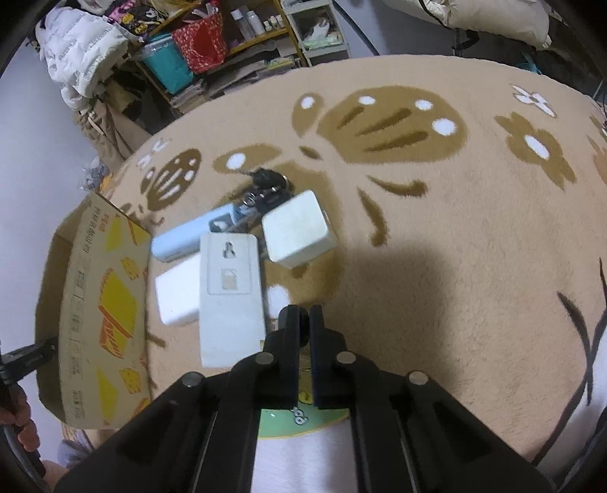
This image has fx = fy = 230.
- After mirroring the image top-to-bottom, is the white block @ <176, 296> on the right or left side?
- left
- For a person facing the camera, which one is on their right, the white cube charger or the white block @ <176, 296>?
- the white block
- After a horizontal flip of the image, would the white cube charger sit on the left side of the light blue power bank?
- yes
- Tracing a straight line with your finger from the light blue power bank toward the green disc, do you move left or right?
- right
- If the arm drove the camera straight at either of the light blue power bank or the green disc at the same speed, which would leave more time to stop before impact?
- the light blue power bank
